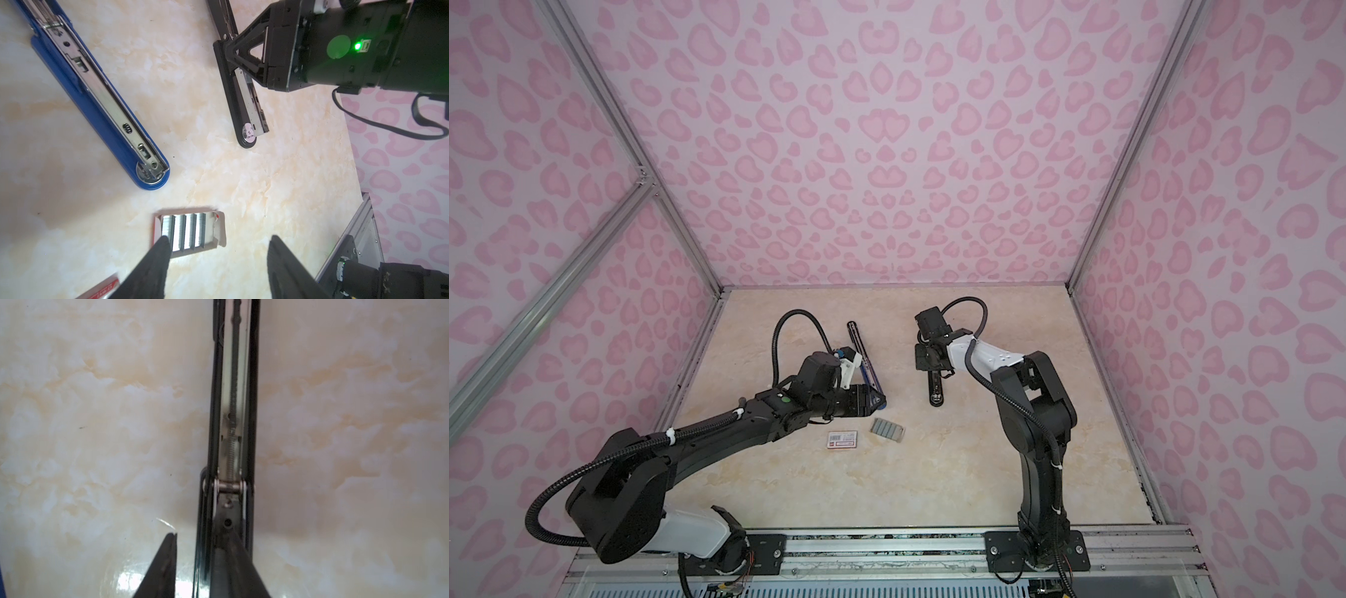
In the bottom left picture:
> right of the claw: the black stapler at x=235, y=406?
Yes.
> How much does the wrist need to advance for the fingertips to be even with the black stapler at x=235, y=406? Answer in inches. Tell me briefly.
To be level with the black stapler at x=235, y=406, the gripper must still advance 1.3 inches.
